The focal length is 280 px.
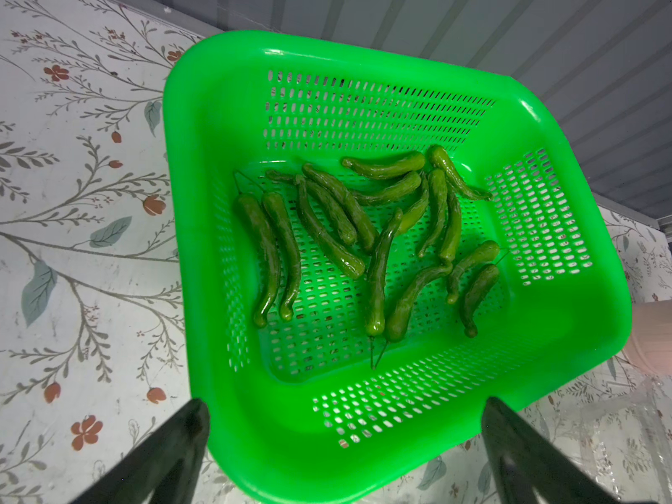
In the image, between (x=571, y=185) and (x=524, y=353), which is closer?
(x=524, y=353)

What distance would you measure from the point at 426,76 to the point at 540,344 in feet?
0.804

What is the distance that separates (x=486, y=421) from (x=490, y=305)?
26.3 centimetres

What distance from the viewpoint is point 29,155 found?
21.0cm

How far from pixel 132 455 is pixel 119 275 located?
0.177 m

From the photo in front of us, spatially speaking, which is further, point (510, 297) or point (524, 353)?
point (510, 297)

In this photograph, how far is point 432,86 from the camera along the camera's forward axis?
0.257 m

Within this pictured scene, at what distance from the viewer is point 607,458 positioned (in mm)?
323

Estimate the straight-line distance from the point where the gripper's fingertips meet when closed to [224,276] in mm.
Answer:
104

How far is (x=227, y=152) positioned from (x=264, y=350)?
0.151 meters

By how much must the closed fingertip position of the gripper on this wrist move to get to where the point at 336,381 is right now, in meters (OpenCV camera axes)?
(-0.002, 0.049, 0.136)

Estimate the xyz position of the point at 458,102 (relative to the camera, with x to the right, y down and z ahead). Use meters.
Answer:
(0.125, -0.143, 0.284)

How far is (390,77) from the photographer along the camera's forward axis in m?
0.237

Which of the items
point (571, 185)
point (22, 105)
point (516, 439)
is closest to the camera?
point (516, 439)

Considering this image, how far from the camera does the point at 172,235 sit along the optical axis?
0.749 ft

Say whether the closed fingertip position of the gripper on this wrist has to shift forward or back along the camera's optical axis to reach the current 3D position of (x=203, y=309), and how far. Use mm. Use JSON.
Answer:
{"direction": "forward", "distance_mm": 38}

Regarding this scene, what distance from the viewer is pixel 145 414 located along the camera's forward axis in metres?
0.192

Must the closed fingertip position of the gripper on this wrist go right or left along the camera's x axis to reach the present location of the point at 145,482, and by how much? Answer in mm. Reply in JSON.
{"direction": "left", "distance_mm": 47}

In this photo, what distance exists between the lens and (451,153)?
1.159 ft

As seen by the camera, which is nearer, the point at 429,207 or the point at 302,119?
the point at 302,119

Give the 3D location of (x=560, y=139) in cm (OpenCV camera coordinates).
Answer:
(23.9, -11.2, 29.6)

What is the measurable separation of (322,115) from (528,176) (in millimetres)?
245

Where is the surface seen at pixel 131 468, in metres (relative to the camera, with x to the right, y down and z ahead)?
(-0.048, 0.047, 0.067)

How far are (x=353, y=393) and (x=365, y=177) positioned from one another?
0.199m

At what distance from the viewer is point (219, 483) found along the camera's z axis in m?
0.195

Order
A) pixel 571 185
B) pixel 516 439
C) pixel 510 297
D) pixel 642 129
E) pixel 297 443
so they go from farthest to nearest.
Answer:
pixel 642 129 > pixel 510 297 > pixel 571 185 > pixel 297 443 > pixel 516 439

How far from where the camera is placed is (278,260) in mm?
228
